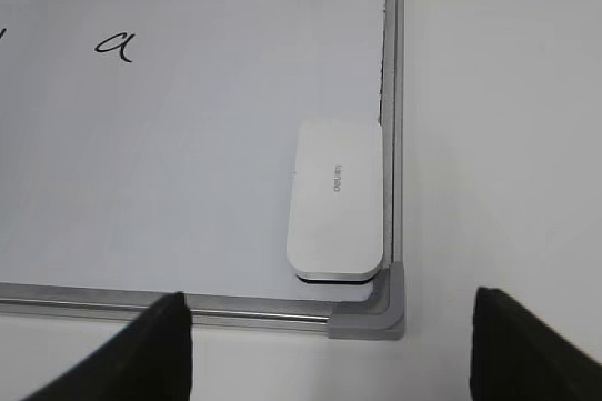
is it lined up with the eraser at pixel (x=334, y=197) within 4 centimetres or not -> no
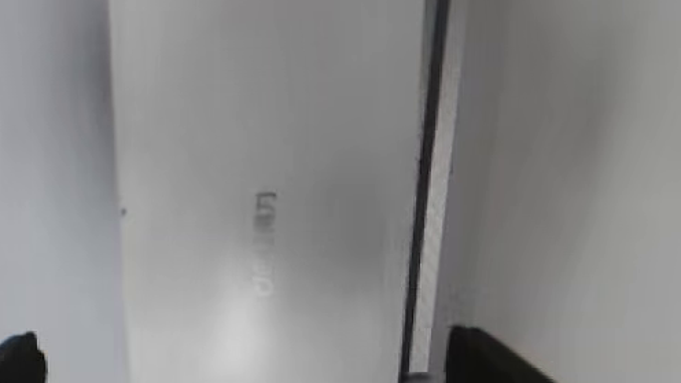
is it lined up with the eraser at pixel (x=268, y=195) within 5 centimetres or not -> yes
